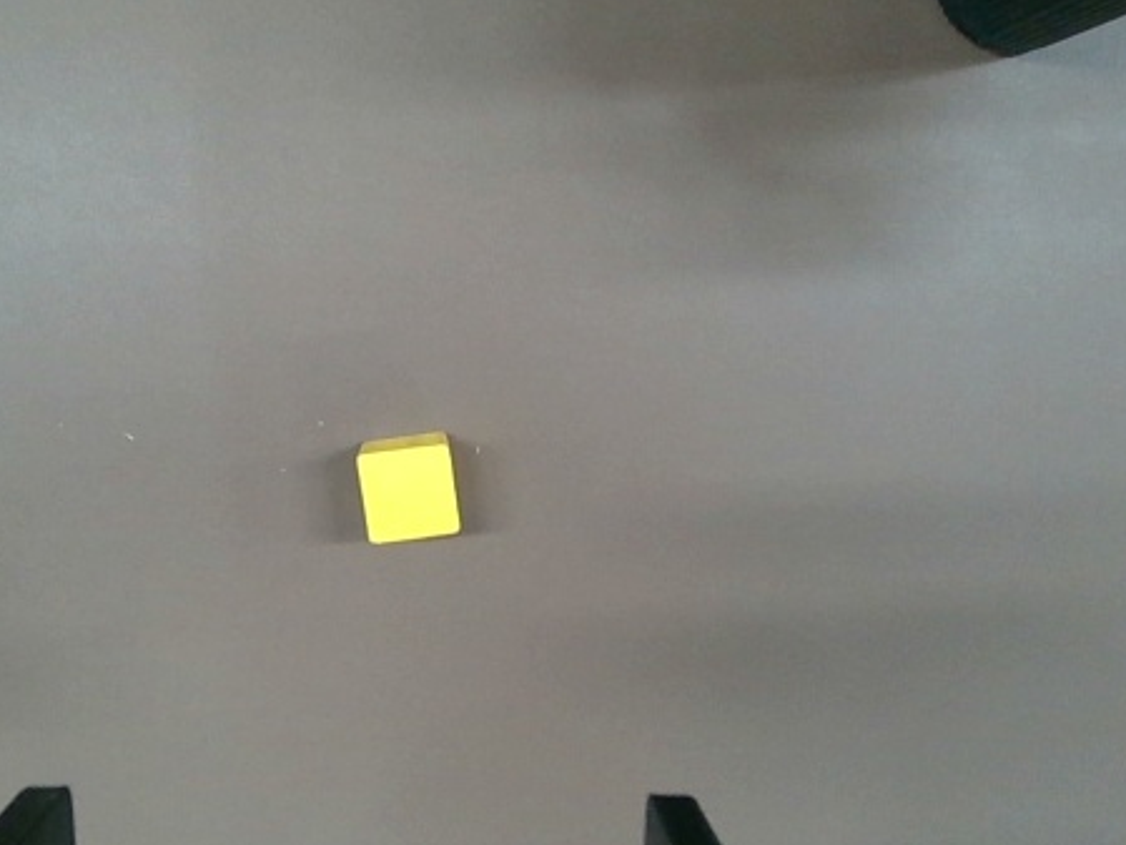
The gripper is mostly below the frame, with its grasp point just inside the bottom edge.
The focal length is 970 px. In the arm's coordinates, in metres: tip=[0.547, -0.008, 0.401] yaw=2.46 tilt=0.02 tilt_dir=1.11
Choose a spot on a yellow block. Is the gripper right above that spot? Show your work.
Yellow block: pixel (407, 490)
Going straight down, the gripper lands at: (402, 485)
Error right in the image ≈ 0.003 m
Error up in the image ≈ -0.002 m
Image right, in the arm's axes = (cos(yaw), sin(yaw)) = (cos(2.46), sin(2.46)) = (-0.777, 0.630)
Image up, in the arm's axes = (-sin(yaw), cos(yaw)) = (-0.630, -0.777)
Move = error right × image right + error up × image up = 0.003 × (-0.777, 0.630) + (-0.002) × (-0.630, -0.777) = (-0.001, 0.003) m
Goal = tip + move = (0.547, -0.008) + (-0.001, 0.003) = (0.546, -0.005) m
Length of the move = √((-0.001)² + 0.003²) = 0.003 m
Lined up (within 0.02 m)? 0.003 < 0.02, so yes
